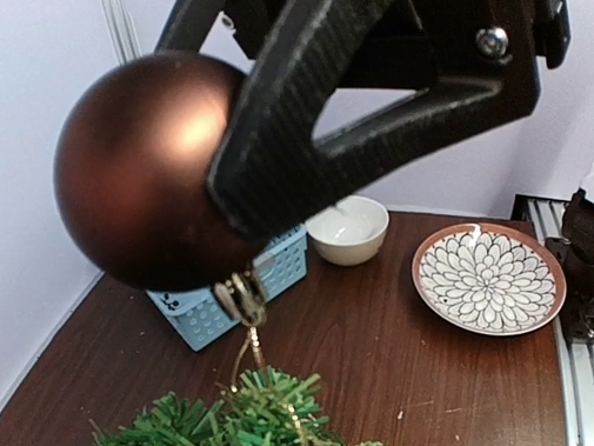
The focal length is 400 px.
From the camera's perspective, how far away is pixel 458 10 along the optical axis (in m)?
0.069

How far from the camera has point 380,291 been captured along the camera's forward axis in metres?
0.513

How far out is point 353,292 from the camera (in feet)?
1.700

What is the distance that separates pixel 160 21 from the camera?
0.650m

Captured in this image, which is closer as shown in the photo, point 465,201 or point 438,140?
point 438,140

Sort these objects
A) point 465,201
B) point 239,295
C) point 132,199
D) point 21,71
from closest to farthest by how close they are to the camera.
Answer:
1. point 132,199
2. point 239,295
3. point 21,71
4. point 465,201

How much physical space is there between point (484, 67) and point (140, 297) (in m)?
0.591

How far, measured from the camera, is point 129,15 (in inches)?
25.62

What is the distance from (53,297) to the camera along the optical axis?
56.4cm

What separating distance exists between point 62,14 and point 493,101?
0.719 metres

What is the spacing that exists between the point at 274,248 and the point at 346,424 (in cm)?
22.8

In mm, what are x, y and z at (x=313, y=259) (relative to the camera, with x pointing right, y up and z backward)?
(25, -54, -586)

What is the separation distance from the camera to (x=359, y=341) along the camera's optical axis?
0.450 m

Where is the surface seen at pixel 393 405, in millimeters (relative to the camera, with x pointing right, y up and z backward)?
(101, -190, -374)

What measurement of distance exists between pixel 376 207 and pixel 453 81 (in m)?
0.490

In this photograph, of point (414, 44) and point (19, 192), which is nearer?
point (414, 44)

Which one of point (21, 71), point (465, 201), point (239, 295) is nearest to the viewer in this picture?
point (239, 295)

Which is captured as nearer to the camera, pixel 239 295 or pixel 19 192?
pixel 239 295

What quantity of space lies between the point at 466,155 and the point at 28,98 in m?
0.723

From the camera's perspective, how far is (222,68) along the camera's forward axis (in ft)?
0.209

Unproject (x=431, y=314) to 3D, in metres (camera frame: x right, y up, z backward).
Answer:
(0.168, -0.113, -0.466)

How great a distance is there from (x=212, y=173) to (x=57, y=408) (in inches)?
20.97

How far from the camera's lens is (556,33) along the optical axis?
8.0cm
